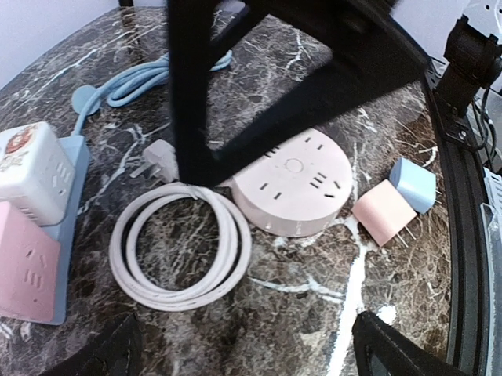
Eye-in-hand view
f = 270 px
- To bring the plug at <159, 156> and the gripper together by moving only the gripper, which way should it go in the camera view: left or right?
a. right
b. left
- b. left
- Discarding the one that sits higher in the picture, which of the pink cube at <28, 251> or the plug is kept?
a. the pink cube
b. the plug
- a. the pink cube
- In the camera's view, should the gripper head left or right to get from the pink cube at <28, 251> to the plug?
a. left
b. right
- b. right
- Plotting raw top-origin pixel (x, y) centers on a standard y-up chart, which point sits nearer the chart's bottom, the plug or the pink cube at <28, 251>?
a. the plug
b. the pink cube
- a. the plug
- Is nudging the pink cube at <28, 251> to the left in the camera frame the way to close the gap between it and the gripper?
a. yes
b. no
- b. no
